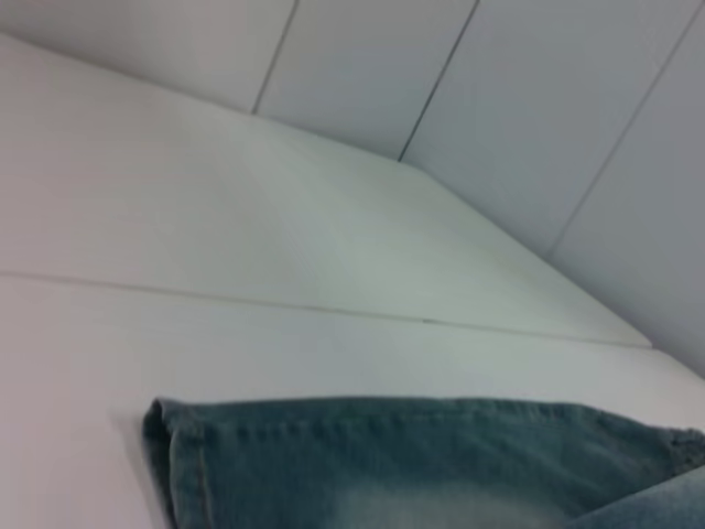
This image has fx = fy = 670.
<question>Determine whether pixel <561, 127> is located at a distance greater than 81 cm from the camera.
Options: No | Yes</question>
<answer>Yes</answer>
<question>closer one? pixel <590, 107> / pixel <487, 506>
Options: pixel <487, 506> | pixel <590, 107></question>
<answer>pixel <487, 506></answer>
<question>What depth would a depth sensor at the camera report for pixel <659, 251>?
Options: 154 cm | 103 cm</question>
<answer>103 cm</answer>
<question>Estimate depth: pixel <272, 76>.
Options: 60 cm | 201 cm | 33 cm | 110 cm</question>
<answer>110 cm</answer>
<question>Depth of pixel <537, 245> from the viewer?
Options: 82 cm | 117 cm</question>
<answer>117 cm</answer>
